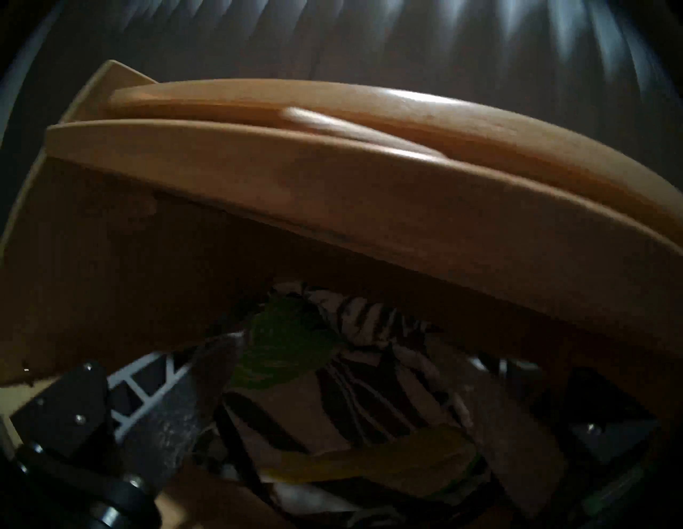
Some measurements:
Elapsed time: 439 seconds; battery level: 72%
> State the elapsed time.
439 seconds
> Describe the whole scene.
A close, dimly lit view from a gripper shows a curved, light-brown wooden object stretching across the frame. Below it, between the gripper's fingers, is material with a black and pale pattern and patches of green and yellow. A dark grey surface with pale streaks of light fills the top of the picture.
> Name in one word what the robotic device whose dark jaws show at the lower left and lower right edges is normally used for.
Gripping
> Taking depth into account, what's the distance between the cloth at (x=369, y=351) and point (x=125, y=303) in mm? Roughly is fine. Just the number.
199
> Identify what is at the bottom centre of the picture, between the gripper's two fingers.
Patterned fabric
